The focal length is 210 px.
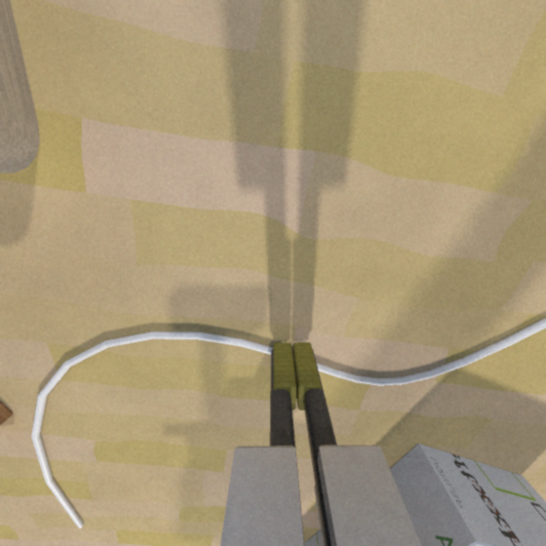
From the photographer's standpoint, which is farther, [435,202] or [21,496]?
[21,496]

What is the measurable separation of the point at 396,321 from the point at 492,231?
2.54 inches

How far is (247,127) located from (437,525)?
0.862 ft

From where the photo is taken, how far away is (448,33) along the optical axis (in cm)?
7.5

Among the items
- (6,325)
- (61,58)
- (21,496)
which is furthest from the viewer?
(21,496)

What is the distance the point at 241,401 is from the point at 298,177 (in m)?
0.15

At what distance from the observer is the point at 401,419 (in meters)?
0.15

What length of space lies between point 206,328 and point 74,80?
0.397ft

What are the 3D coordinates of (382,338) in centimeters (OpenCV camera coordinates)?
(6.8, 4.1, 12.7)

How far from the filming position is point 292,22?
0.07 metres

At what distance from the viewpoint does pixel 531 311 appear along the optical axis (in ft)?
0.40

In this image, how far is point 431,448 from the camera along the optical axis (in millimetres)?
166

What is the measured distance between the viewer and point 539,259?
10.9 cm

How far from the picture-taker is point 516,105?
3.30 inches

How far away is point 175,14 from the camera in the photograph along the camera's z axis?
73 mm

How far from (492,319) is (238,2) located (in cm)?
19.5

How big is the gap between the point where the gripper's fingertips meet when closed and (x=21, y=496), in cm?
29.6

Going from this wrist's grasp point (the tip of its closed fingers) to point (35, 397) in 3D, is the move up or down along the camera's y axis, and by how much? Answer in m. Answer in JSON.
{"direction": "down", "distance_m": 0.038}

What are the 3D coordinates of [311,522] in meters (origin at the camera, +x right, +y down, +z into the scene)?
(0.040, 0.258, 0.213)

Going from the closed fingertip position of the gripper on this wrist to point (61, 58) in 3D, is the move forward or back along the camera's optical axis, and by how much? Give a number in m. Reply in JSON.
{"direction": "back", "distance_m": 0.045}

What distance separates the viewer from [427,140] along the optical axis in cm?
8.8

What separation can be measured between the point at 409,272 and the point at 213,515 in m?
0.29

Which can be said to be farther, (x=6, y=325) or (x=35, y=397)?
(x=35, y=397)

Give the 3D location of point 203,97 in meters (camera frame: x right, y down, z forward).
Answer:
(-0.028, -0.069, 0.082)

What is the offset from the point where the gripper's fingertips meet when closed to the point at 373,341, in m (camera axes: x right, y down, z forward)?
(0.051, -0.005, 0.006)

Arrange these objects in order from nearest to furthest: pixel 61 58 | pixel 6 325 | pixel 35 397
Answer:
pixel 61 58
pixel 6 325
pixel 35 397

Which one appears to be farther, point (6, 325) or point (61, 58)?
point (6, 325)
